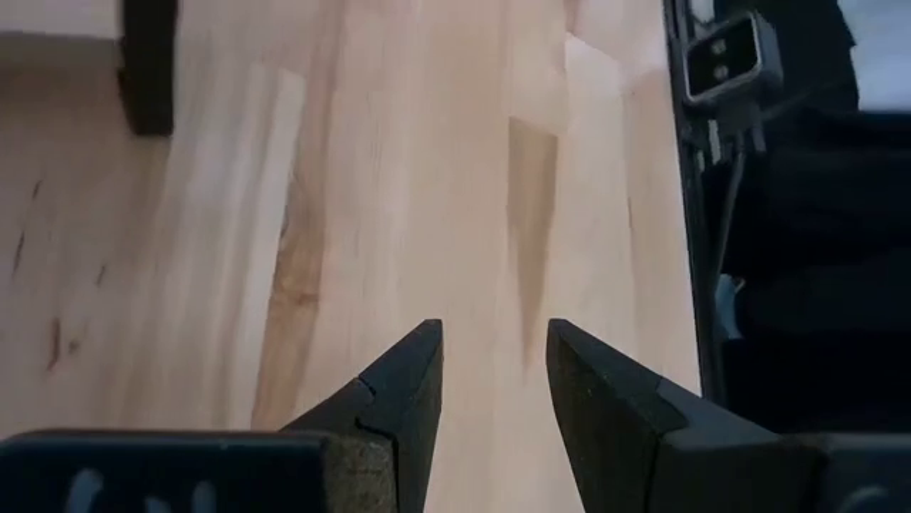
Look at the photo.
**Question:** How much left-right adjustment before the fingers are lined up with the wooden board at column 476, row 204 in m? Reply in plain English.
**Answer:** About 0.003 m to the left, I think.

**Question:** Determine the axial distance between the fingertips and the wooden board at column 476, row 204. (in m) Reply in plain English.
**Answer:** 0.101 m or so.

